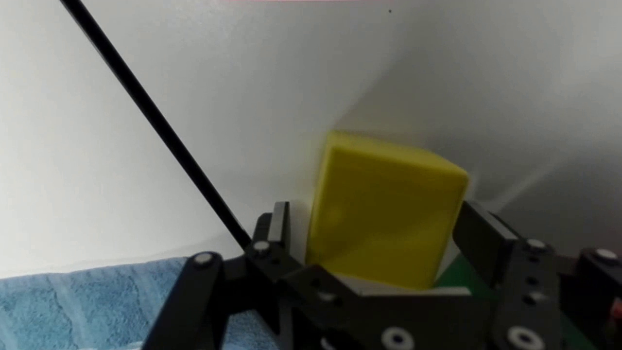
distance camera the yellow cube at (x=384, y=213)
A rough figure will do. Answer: 13 centimeters
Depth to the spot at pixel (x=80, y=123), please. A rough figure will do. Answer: 17 centimeters
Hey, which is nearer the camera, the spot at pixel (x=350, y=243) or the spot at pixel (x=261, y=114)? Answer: the spot at pixel (x=350, y=243)
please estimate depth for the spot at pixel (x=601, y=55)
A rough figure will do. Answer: 15 centimeters
